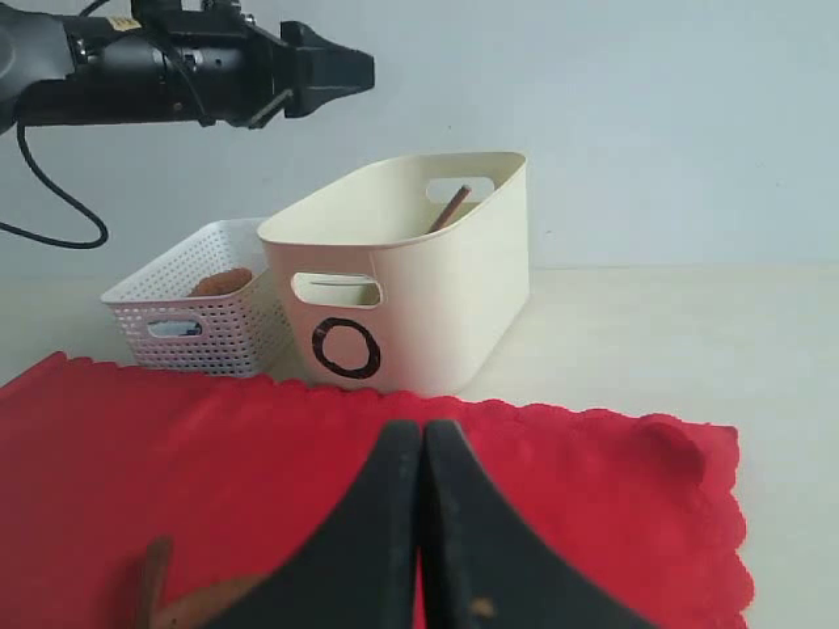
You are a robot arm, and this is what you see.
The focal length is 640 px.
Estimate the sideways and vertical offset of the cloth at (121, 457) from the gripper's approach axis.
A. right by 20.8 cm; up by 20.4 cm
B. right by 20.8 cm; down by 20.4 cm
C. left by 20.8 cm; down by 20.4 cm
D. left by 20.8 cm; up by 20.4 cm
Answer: C. left by 20.8 cm; down by 20.4 cm
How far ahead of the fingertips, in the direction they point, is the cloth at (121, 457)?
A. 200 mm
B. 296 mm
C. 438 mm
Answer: B. 296 mm
